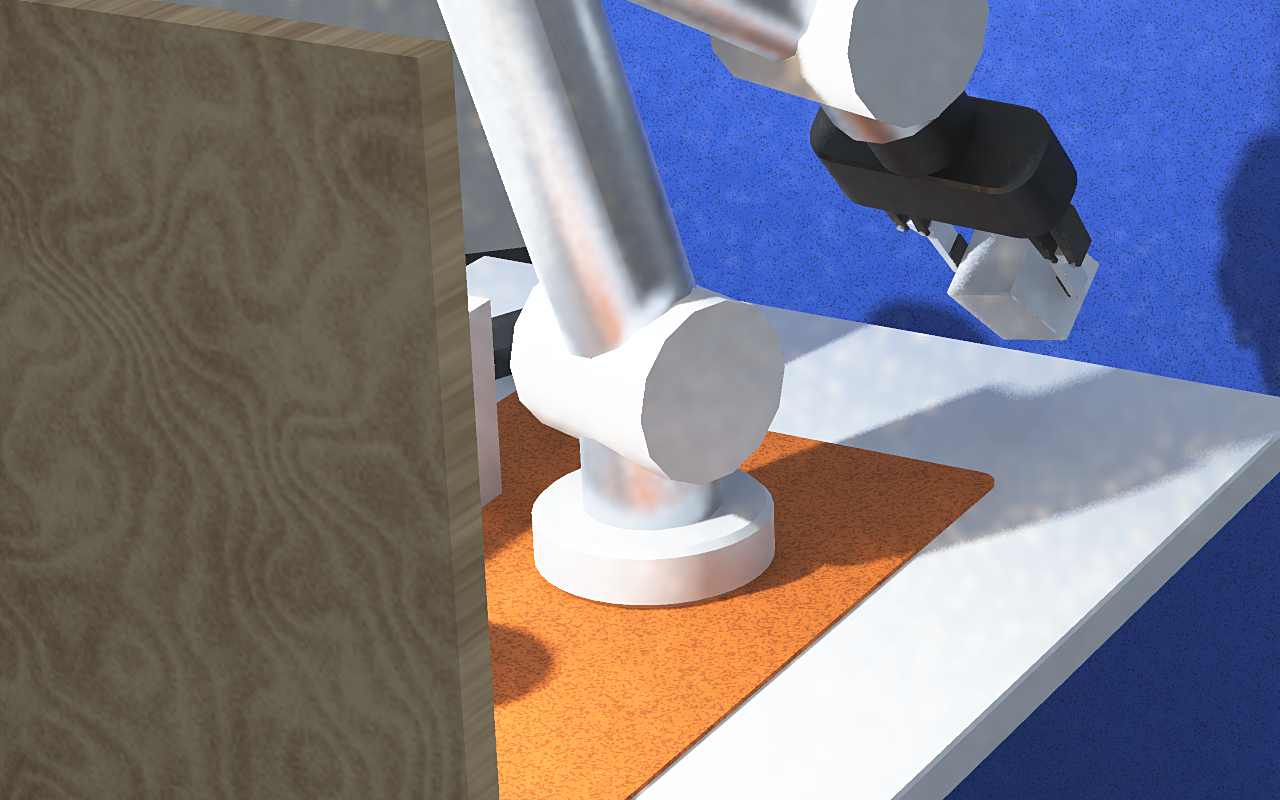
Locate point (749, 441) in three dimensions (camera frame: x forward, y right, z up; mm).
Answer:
(1799, 59, -22)

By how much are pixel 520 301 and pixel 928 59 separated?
56.8 centimetres

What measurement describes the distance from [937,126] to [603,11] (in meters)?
0.223

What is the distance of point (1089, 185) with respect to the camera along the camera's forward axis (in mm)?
2212

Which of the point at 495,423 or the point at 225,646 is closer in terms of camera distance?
the point at 225,646

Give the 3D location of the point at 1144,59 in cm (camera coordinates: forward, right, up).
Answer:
(215.9, 32.4, 21.9)

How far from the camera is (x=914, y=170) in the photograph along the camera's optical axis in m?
1.839

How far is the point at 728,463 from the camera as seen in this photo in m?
1.793

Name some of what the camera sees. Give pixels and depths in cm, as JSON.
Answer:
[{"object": "cube", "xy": [1015, 289], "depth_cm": 195.3}]

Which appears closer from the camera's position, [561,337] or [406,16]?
[561,337]

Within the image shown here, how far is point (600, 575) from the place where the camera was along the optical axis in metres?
1.792

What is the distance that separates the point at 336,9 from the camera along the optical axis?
4.773 metres

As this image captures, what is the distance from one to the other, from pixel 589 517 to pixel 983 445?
286 mm

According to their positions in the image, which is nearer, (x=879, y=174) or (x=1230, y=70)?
(x=879, y=174)

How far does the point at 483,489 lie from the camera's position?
75.84 inches

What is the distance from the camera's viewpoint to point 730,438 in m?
1.789

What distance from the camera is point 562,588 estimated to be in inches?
71.38

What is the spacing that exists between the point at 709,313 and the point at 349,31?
60.4cm
